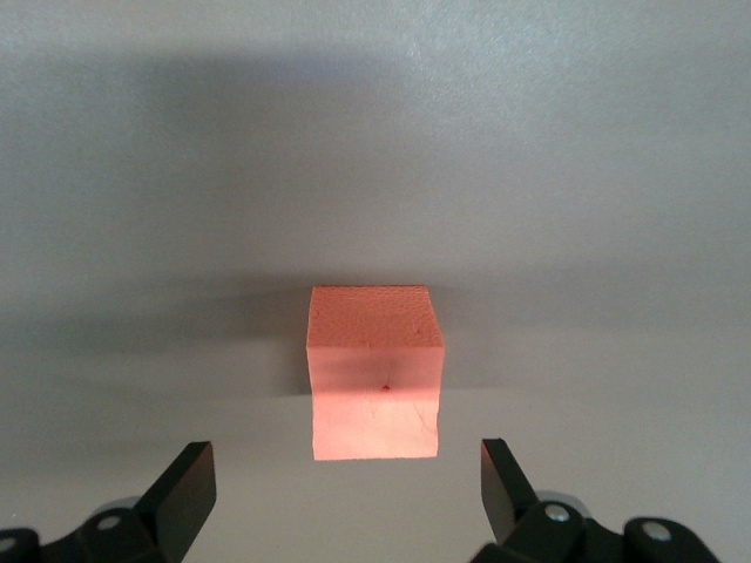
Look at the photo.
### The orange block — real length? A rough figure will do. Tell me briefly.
Around 8 centimetres long.

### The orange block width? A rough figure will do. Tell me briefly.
I'd estimate 5 centimetres.

